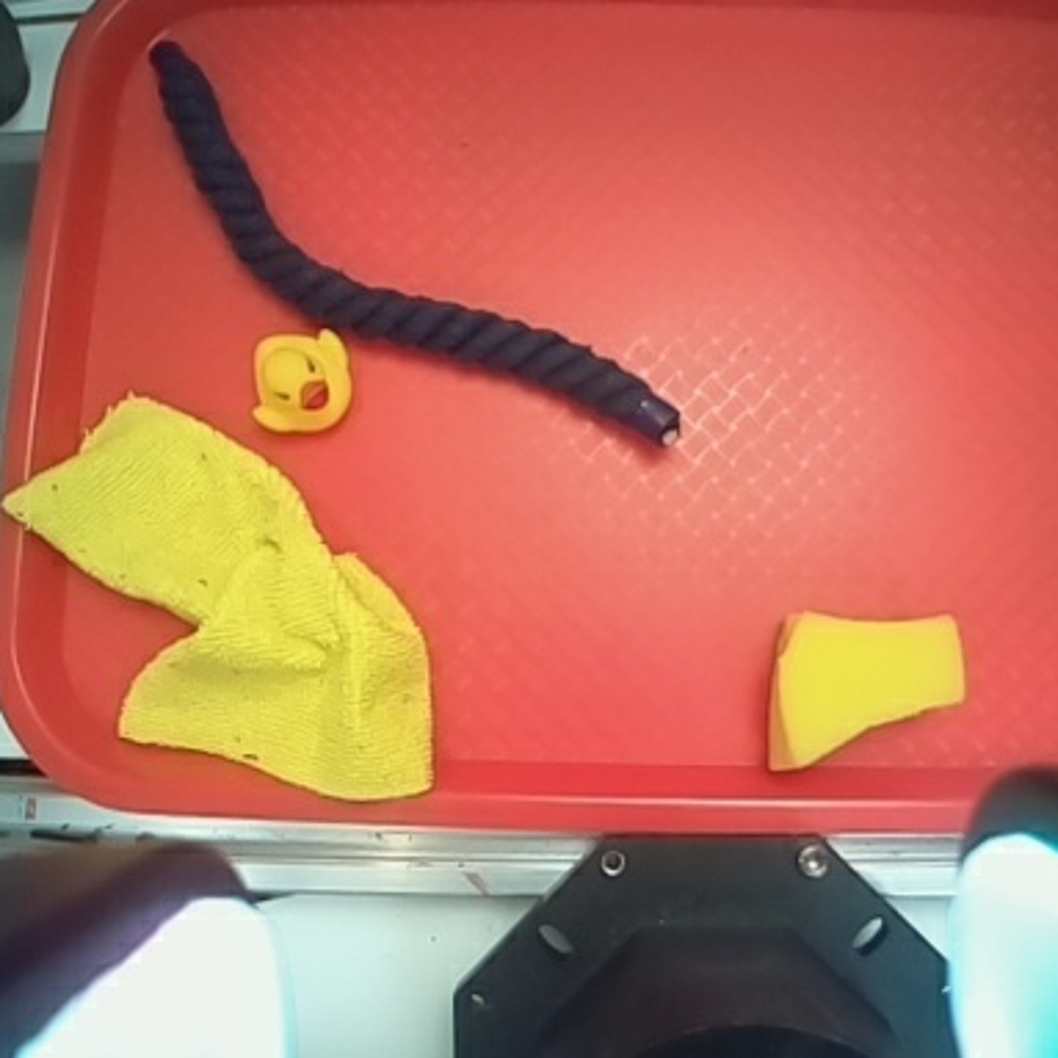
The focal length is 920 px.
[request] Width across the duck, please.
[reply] 30 millimetres
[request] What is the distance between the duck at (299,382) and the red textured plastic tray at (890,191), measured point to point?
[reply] 206 millimetres
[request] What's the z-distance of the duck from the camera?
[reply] 281 millimetres
